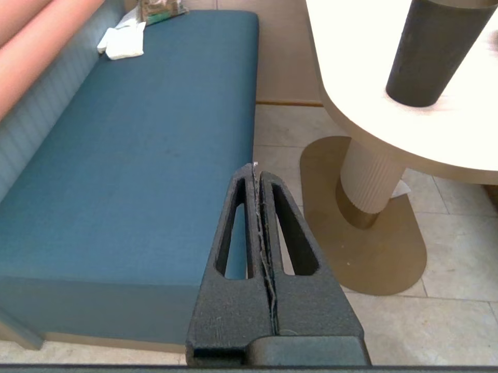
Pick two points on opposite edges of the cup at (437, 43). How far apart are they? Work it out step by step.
True size: about 7.4 cm
Edges: (405, 23), (462, 60)
Size in the image = sqrt((462 - 405)^2 + (60 - 23)^2) = 68 px
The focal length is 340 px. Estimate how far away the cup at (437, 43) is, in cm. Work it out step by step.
Distance from the camera = focal length * true size / size in the image = 340 * 7.4 / 68 = 37.0 cm
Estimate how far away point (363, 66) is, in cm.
46.7
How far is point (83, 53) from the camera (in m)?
1.022
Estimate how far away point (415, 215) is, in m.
1.144
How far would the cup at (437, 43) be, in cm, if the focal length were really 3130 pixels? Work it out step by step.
Distance from the camera = focal length * true size / size in the image = 3130 * 7.4 / 68 = 340.6 cm
